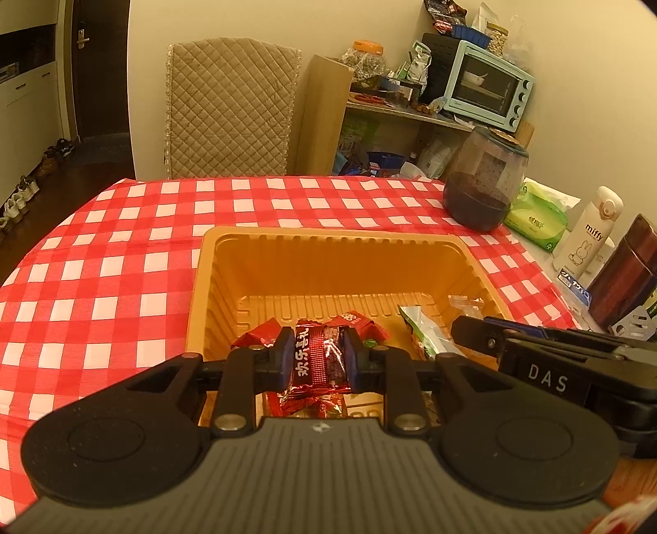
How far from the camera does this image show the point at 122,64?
6.038 ft

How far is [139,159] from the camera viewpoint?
43.55 inches

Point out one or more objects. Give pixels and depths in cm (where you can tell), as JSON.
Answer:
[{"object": "quilted chair", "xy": [230, 107], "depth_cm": 87.8}, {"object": "dark red snack packet", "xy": [318, 364]}, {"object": "white bottle", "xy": [587, 234]}, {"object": "orange plastic tray", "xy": [329, 247], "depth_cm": 29.2}, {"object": "brown flask", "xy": [624, 275]}]

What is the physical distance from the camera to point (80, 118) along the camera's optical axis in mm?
2006

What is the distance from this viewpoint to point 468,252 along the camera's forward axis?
31.1 centimetres

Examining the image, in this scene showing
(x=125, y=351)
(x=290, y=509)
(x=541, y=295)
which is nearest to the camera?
(x=290, y=509)

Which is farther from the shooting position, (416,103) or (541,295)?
(416,103)

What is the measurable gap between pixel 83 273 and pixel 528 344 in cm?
39.2

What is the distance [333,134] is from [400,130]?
0.563 m

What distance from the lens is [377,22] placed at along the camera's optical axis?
958 mm

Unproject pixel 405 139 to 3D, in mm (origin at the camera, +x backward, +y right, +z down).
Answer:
(-1343, 408, -568)

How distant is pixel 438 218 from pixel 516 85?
102.7 centimetres

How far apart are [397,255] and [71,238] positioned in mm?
409

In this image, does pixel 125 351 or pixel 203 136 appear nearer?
pixel 125 351

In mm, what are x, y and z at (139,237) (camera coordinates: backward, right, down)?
(-331, -222, -27)

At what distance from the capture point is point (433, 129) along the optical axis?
122.6 centimetres

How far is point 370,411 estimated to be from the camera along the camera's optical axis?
0.228 m

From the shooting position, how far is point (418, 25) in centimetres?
98.4
